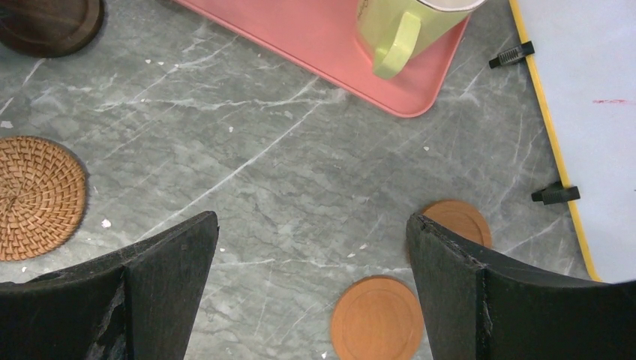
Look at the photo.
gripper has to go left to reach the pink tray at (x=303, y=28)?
Yep
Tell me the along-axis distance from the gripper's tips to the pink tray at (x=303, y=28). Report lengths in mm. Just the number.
229
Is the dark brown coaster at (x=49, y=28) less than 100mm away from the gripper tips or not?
Nope
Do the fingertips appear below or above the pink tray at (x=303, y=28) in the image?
Below
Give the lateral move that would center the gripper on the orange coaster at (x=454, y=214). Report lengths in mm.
right by 135
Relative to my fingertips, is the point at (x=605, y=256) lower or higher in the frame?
Lower
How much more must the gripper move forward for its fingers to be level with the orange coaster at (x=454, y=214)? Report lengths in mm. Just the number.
100
